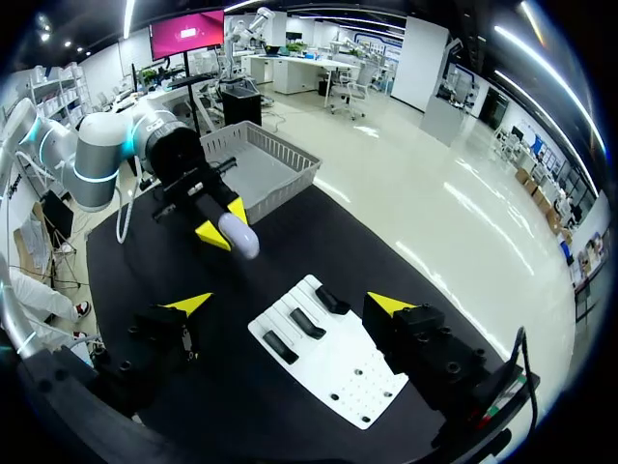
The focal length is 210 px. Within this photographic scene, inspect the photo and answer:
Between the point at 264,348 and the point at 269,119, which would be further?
the point at 269,119

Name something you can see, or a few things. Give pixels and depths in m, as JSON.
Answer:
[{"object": "case", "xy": [238, 236], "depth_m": 0.195}, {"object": "white board", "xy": [334, 361], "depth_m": 0.285}, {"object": "box", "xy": [260, 173], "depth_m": 0.561}]

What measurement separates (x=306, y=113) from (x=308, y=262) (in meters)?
2.869

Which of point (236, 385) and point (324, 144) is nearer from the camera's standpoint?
point (236, 385)

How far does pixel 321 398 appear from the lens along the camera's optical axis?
0.798 feet

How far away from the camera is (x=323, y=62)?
7.752ft

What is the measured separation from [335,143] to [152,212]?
213.6 centimetres

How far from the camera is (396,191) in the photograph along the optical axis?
1764 mm

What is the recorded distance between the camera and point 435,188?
188.8cm

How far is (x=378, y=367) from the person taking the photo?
0.275 metres

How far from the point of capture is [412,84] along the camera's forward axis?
3322 mm

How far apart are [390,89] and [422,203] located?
13.354 ft

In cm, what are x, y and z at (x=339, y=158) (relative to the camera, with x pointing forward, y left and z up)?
(201.5, -43.6, 70.4)

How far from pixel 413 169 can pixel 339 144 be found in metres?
0.930

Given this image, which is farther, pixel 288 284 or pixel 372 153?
pixel 372 153

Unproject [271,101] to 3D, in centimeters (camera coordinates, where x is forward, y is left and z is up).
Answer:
(274.5, 39.7, 192.4)

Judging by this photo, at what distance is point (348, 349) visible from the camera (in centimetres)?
29.9

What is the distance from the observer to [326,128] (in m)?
2.423
